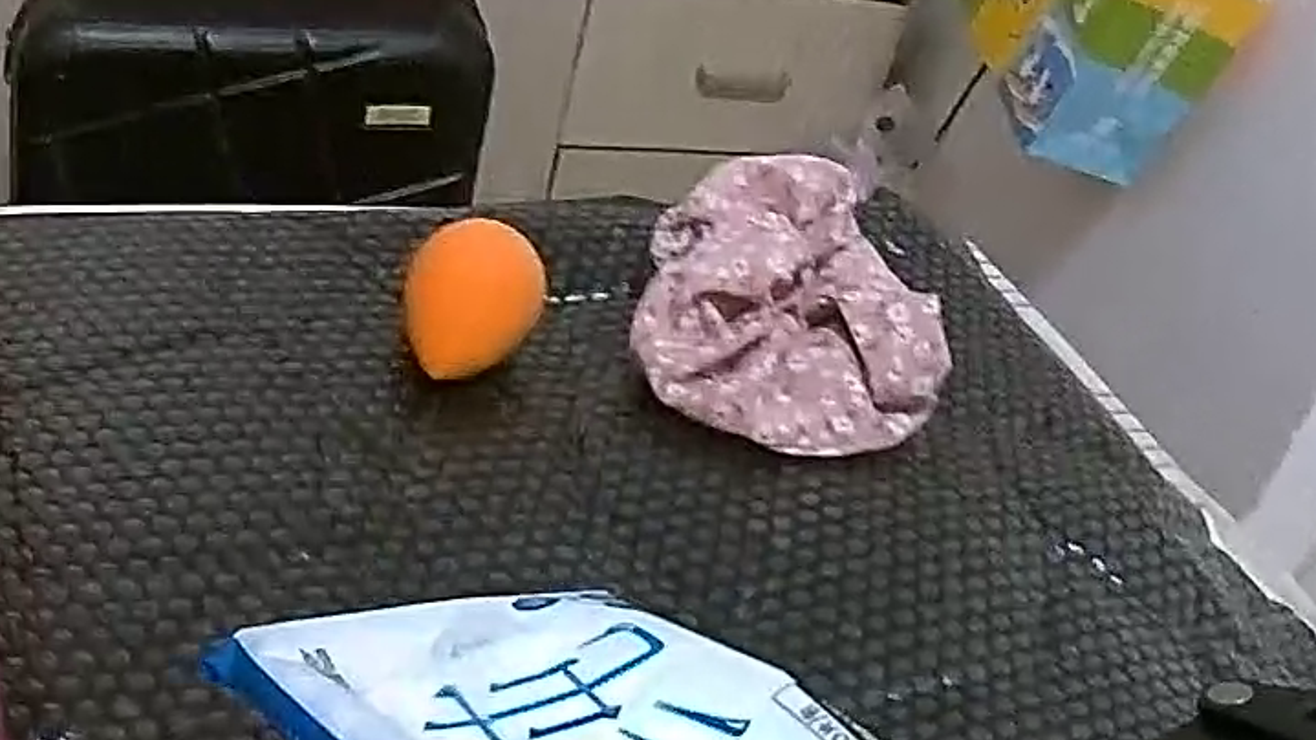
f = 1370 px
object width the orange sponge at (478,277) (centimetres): 4
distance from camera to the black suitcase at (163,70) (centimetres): 87
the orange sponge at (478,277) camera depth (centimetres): 39
